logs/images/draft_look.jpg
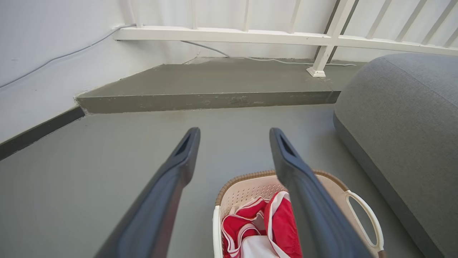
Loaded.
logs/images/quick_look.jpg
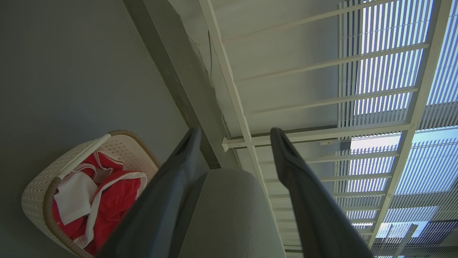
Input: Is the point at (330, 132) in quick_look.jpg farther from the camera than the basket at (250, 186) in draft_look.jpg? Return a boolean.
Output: true
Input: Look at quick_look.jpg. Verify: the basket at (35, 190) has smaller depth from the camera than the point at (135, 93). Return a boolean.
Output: true
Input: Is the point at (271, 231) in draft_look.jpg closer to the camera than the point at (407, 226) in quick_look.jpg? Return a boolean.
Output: true
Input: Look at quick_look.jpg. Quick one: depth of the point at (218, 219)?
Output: about 0.592 m
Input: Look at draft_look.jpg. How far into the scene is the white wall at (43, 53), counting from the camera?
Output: about 0.444 m
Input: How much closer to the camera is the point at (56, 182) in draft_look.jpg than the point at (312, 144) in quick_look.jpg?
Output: 0.667 m
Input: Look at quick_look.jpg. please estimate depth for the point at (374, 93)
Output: about 0.781 m
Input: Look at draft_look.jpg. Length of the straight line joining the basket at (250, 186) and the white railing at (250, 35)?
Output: about 0.546 m
